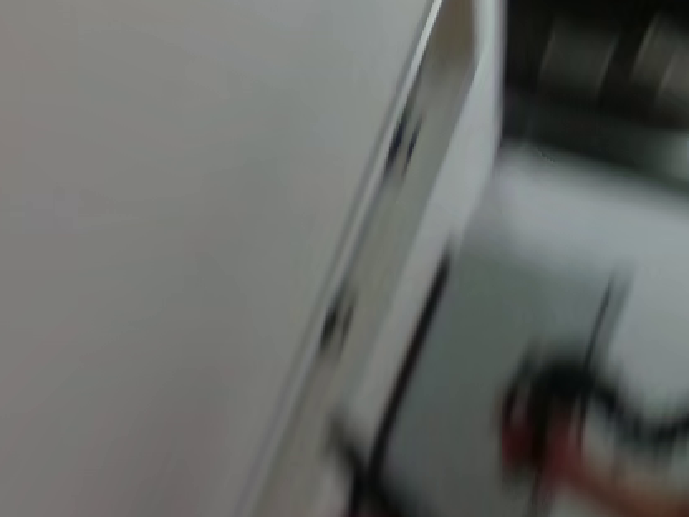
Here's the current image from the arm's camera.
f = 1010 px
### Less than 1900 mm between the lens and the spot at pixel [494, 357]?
No

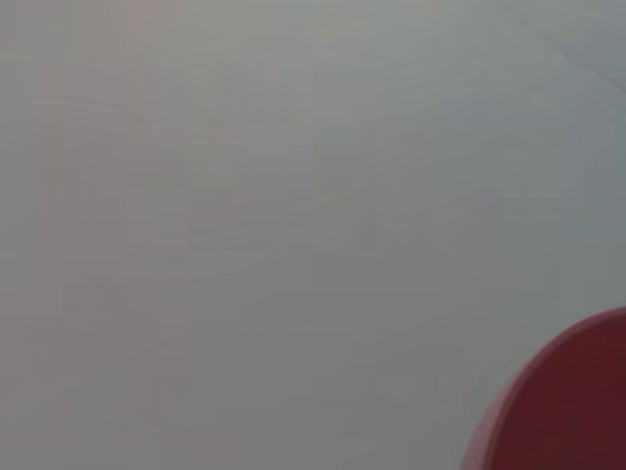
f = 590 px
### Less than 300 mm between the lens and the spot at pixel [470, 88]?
No

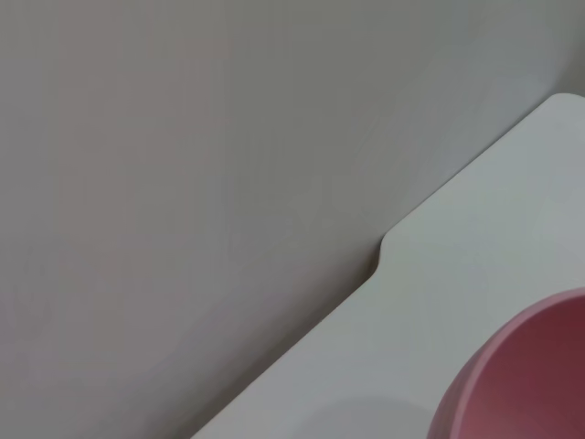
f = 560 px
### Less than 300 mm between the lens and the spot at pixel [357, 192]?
No

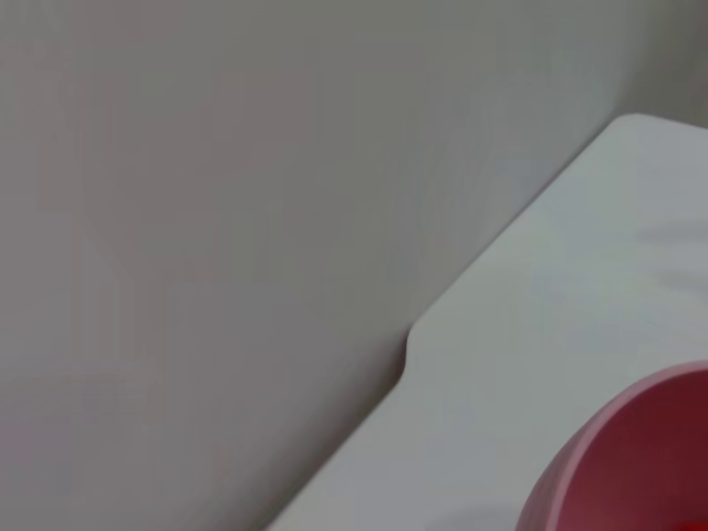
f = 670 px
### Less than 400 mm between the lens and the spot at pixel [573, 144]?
No

